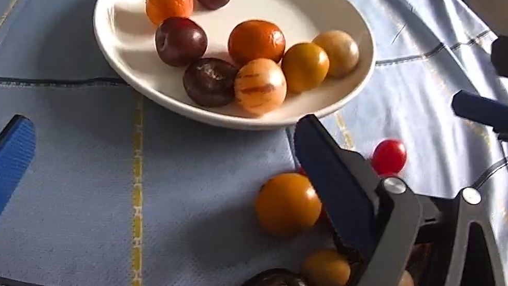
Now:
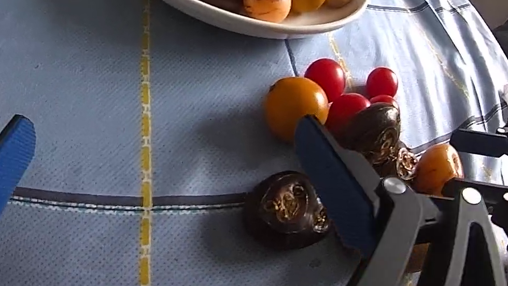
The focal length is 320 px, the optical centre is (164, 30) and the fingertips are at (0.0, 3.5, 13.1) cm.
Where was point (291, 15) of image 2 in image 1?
[288, 98]
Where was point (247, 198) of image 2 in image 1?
out of view
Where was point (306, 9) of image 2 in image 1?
[306, 88]
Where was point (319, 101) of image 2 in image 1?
[309, 197]
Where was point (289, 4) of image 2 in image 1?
[284, 91]
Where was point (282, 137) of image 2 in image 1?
[273, 234]
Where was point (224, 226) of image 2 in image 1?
out of view
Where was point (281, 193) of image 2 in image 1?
out of view
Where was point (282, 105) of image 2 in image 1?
[272, 205]
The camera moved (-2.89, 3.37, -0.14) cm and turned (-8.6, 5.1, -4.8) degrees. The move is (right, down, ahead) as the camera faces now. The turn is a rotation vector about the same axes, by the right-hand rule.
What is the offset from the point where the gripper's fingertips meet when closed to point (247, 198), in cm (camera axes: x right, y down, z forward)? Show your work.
Same point in image 1: out of view, so can't triangulate
Depth by eye ≈ 14.0 cm
Right of the camera ≈ 4.1 cm
Down from the camera ≈ 8.4 cm
From the fingertips = (right, down, depth) − fingertips = (4.1, 8.4, 14.0) − (0.0, 3.5, 13.1) = (4.1, 4.9, 0.9) cm
Between the fingers? no
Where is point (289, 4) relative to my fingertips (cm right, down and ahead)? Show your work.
Same point in image 1: (284, 91)
Lens distortion: too large to triangulate
Depth by eye ≈ 21.3 cm
Right of the camera ≈ 8.9 cm
Down from the camera ≈ -1.8 cm
From the fingertips = (right, down, depth) − fingertips = (8.9, -1.8, 21.3) − (0.0, 3.5, 13.1) = (8.9, -5.3, 8.2) cm
Between the fingers? no
